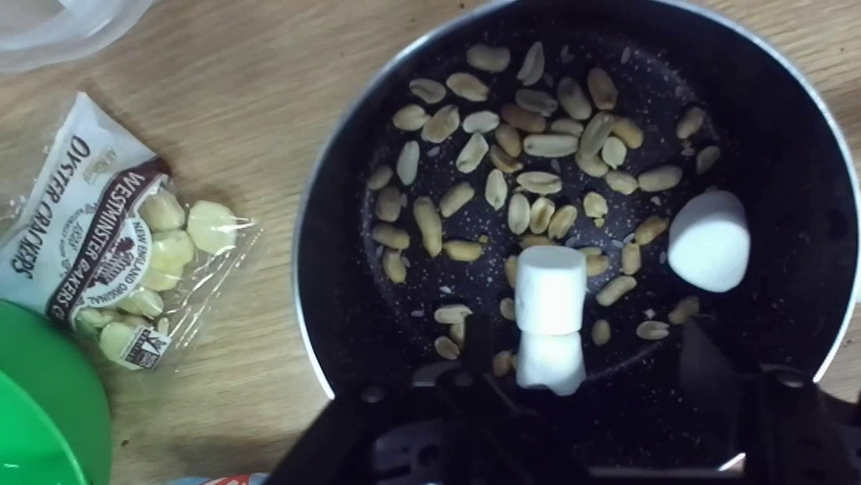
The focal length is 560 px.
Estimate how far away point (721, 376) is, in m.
0.143
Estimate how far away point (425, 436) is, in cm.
11.5
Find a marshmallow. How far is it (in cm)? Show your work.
Location: (710, 232)
Endpoints: (705, 289), (713, 191)
Size in the image = sqrt((713 - 705)^2 + (289 - 191)^2) = 98 px
True size: about 3.7 cm
Depth = focal length * true size / size in the image = 560 * 3.7 / 98 = 21.1 cm
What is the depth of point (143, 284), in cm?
22.4
